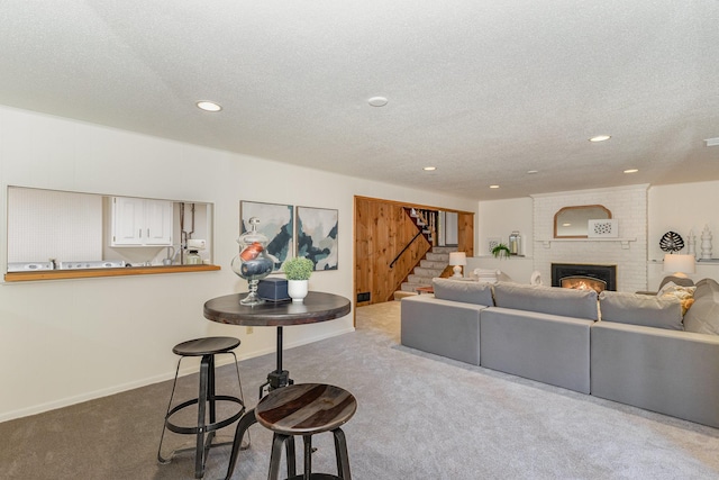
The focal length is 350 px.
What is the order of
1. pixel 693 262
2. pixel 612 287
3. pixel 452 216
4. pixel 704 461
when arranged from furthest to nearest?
pixel 452 216 → pixel 612 287 → pixel 693 262 → pixel 704 461

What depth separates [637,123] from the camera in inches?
108

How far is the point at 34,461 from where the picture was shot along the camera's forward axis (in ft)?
6.73

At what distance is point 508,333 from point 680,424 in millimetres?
1325

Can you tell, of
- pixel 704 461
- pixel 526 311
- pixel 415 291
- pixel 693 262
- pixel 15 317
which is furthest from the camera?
pixel 415 291

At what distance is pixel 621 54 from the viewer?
1.74 meters

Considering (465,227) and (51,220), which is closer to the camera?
(51,220)

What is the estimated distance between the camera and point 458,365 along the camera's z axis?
369 cm

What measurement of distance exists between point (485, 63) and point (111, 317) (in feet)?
11.2

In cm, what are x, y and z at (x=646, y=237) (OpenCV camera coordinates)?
(489, -4, 596)

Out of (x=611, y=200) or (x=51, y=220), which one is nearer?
(x=51, y=220)

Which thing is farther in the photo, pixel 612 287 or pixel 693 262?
pixel 612 287

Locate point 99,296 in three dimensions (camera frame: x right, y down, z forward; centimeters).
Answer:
(-218, 47, 293)

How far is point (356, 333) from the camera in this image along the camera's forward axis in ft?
16.2

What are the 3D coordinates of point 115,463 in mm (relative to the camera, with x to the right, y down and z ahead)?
(-1422, 1301, 2035)

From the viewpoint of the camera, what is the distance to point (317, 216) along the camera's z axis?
4.59 meters

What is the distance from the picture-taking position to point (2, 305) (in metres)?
2.52

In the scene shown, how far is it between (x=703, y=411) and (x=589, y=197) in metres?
4.78

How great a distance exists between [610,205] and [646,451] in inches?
208

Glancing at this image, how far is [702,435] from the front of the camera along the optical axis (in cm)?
235

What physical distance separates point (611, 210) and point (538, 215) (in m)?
1.21

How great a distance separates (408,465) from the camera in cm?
204

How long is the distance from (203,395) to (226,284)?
75.7 inches
